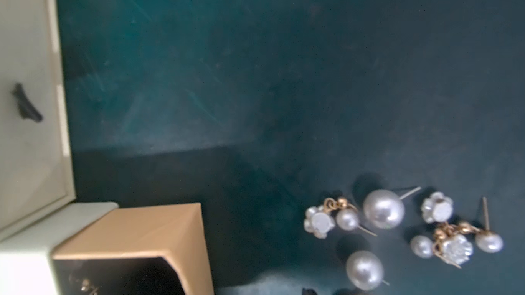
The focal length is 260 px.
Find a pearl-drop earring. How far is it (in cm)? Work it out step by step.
Pixel: (365, 269)
Endpoints: (364, 250), (364, 290)
Apparent size = 290 − 250 = 40 px
Actual size ≈ 1.5 cm
Distance from the camera = focal length × actual size / apparent size = 260 × 1.5 / 40 = 9.8 cm
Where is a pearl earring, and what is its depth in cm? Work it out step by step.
Pixel: (383, 206)
Endpoints: (391, 191), (394, 227)
Apparent size = √((394 − 391)² + (227 − 191)²) = 36 px
Actual size ≈ 1.3 cm
Distance from the camera = focal length × actual size / apparent size = 260 × 1.3 / 36 = 9.4 cm
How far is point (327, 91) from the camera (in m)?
0.096
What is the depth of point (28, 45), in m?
0.088
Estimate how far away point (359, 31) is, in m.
0.091
